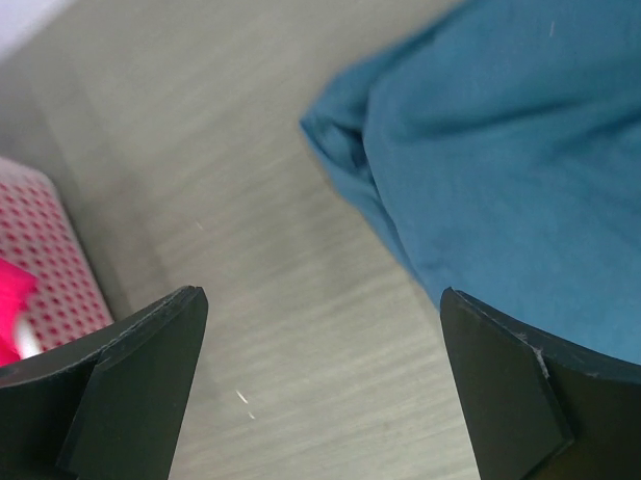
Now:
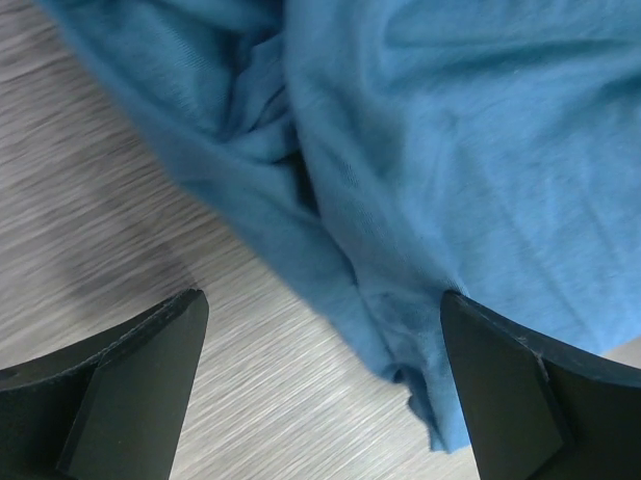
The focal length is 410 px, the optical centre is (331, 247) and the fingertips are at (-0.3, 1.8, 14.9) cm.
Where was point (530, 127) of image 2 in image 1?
[522, 159]
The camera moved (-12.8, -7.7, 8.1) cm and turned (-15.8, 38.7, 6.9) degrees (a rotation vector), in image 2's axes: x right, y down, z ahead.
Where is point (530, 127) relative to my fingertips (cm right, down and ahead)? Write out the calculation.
Same point in image 1: (522, 159)
Lens distortion: small
With the camera's turn undone = (522, 159) rotated by (15.8, -38.7, -6.9) degrees = (214, 30)
Disparity in x = 214 − 530 = -316 px
Pixels from centre = 214 − 331 = -117 px
Depth = (focal length × move right − pixels from centre × move ahead) / disparity = (410 × (-12.8) − (-117) × 8.1) / (-316) = (-5248 − (-947.7)) / (-316) = -4300.3 / (-316) = 13.6 cm
Right of the camera = (x − centre x) × depth / focal length = (530 − 331) × 13.6 / 410 = 6.6 cm
Down from the camera = (y − centre y) × depth / focal length = (127 − 247) × 13.6 / 410 = -4.0 cm
From the fingertips = (right, down, depth) − fingertips = (6.6, -4.0, 13.6) − (-0.3, 1.8, 14.9) = (6.9, -5.8, -1.3) cm
Between the fingers? no
